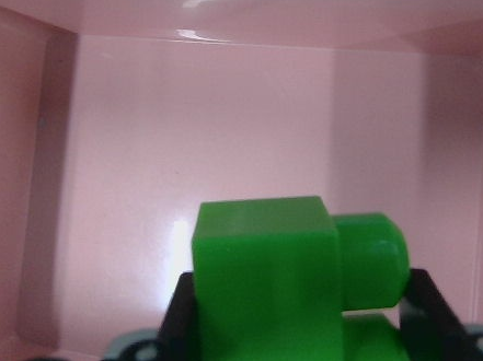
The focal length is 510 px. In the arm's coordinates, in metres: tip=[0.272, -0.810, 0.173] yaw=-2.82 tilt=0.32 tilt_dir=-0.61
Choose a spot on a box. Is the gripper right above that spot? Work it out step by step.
Box: pixel (84, 107)
Where the gripper would land: (301, 295)
Error right in the picture ≈ -0.170 m
Error up in the picture ≈ 0.093 m
Picture right, in the arm's axes = (cos(yaw), sin(yaw)) = (cos(-2.82), sin(-2.82)) = (-0.949, -0.316)
Picture up, in the arm's axes = (-sin(yaw), cos(yaw)) = (0.316, -0.949)
Move = error right × picture right + error up × picture up = -0.170 × (-0.949, -0.316) + 0.093 × (0.316, -0.949) = (0.191, -0.035) m
Goal = tip + move = (0.272, -0.810) + (0.191, -0.035) = (0.463, -0.845) m
Distance to move = √(0.191² + (-0.035)²) = 0.194 m
Lined up (within 0.02 m)? 0.194 ≥ 0.02, so no
